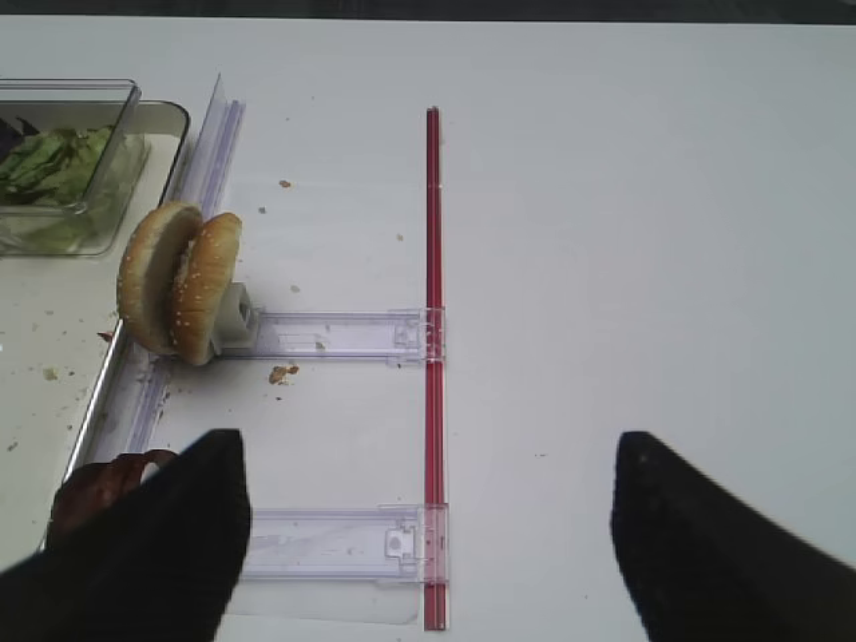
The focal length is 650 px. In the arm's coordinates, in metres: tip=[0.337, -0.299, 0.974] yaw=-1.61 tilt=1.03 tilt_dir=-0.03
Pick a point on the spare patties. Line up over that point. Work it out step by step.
Spare patties: pixel (100, 487)
Spot straight below the gripper: below the picture
Error right in the picture ≈ -0.147 m
Error up in the picture ≈ 0.064 m
Picture right, in the arm's axes = (cos(yaw), sin(yaw)) = (cos(-1.61), sin(-1.61)) = (-0.039, -0.999)
Picture up, in the arm's axes = (-sin(yaw), cos(yaw)) = (0.999, -0.039)
Move = error right * picture right + error up * picture up = -0.147 * (-0.039, -0.999) + 0.064 * (0.999, -0.039) = (0.070, 0.144) m
New position = tip + move = (0.337, -0.299) + (0.070, 0.144) = (0.407, -0.155) m
Distance to move = sqrt(0.070^2 + 0.144^2) = 0.160 m
Lined up already (within 0.02 m)? 0.160 >= 0.02, so no
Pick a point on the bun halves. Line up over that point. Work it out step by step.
Bun halves: pixel (179, 281)
Spot straight below the gripper: below the picture
Error right in the picture ≈ -0.133 m
Error up in the picture ≈ 0.171 m
Picture right, in the arm's axes = (cos(yaw), sin(yaw)) = (cos(-1.61), sin(-1.61)) = (-0.039, -0.999)
Picture up, in the arm's axes = (-sin(yaw), cos(yaw)) = (0.999, -0.039)
Move = error right * picture right + error up * picture up = -0.133 * (-0.039, -0.999) + 0.171 * (0.999, -0.039) = (0.176, 0.126) m
New position = tip + move = (0.337, -0.299) + (0.176, 0.126) = (0.513, -0.173) m
Distance to move = sqrt(0.176^2 + 0.126^2) = 0.216 m
Lined up already (within 0.02 m)? 0.216 >= 0.02, so no
